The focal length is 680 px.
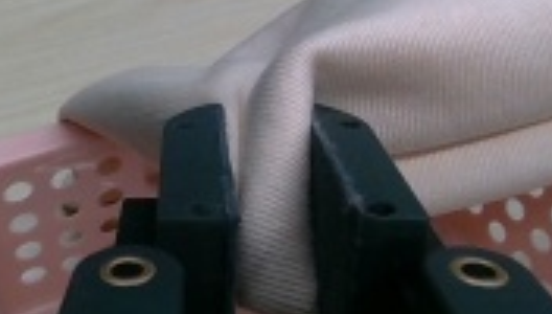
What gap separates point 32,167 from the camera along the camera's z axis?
0.206m

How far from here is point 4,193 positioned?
0.206m

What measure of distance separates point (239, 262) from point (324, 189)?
0.049 feet

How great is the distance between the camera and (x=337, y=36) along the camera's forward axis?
106 mm

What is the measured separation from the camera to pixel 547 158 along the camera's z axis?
11.0 centimetres

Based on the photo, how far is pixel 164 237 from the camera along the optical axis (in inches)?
2.94

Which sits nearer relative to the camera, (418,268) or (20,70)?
(418,268)

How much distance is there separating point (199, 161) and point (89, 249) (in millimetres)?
173

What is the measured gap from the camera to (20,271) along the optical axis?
0.775 ft

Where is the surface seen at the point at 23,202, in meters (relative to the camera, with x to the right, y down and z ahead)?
(-0.082, 0.015, 0.213)

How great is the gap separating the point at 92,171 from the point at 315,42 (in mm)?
133

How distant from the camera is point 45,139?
20.7cm

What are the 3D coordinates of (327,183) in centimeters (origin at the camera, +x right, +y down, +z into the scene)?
(0.6, 0.3, 8.9)

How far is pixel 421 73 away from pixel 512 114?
0.051ft

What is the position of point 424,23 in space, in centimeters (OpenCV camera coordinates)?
(2.3, -2.1, 10.6)

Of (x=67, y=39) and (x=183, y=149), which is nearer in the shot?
(x=183, y=149)

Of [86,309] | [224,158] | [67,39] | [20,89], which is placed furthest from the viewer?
[67,39]

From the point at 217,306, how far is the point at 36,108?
0.894 feet

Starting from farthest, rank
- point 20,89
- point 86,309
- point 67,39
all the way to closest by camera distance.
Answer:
point 67,39, point 20,89, point 86,309

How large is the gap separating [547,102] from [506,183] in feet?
0.047

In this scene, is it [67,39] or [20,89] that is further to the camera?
[67,39]

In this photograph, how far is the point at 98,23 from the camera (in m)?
0.369

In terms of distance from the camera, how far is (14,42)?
1.148 feet
